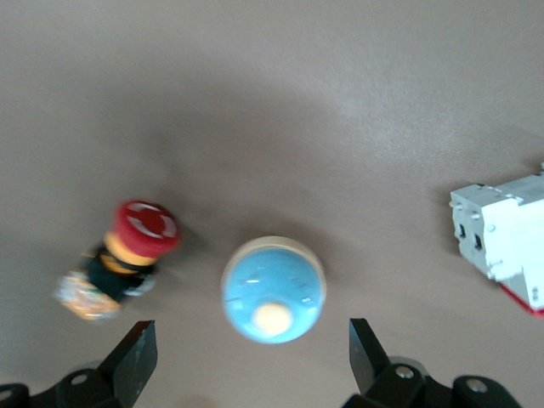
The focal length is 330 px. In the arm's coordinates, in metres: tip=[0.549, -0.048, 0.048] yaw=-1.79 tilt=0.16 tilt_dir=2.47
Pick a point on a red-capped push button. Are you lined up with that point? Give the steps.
Red-capped push button: at (128, 255)
Where the gripper would land: (255, 309)
Offset right in the picture: about -0.071 m
Offset up in the picture: about 0.026 m
Picture right, in the arm's axes = (cos(yaw), sin(yaw)) = (cos(-1.79), sin(-1.79)) = (-0.217, -0.976)
Picture up, in the arm's axes = (-sin(yaw), cos(yaw)) = (0.976, -0.217)
Move = offset right * picture right + offset up * picture up = -0.071 * (-0.217, -0.976) + 0.026 * (0.976, -0.217) = (0.041, 0.064) m
New position = tip + move = (0.549, -0.048) + (0.041, 0.064) = (0.590, 0.016) m
Distance to move = sqrt(0.041^2 + 0.064^2) = 0.076 m
Lined up (within 0.02 m)? 0.076 >= 0.02, so no
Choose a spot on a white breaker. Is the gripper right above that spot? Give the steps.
White breaker: at (501, 234)
Where the gripper would land: (255, 309)
Offset right in the picture: about 0.125 m
Offset up in the picture: about 0.042 m
Picture right, in the arm's axes = (cos(yaw), sin(yaw)) = (cos(-1.79), sin(-1.79)) = (-0.217, -0.976)
Picture up, in the arm's axes = (-sin(yaw), cos(yaw)) = (0.976, -0.217)
Move = offset right * picture right + offset up * picture up = 0.125 * (-0.217, -0.976) + 0.042 * (0.976, -0.217) = (0.014, -0.131) m
New position = tip + move = (0.549, -0.048) + (0.014, -0.131) = (0.563, -0.179) m
Distance to move = sqrt(0.014^2 + (-0.131)^2) = 0.132 m
Lined up (within 0.02 m)? 0.132 >= 0.02, so no
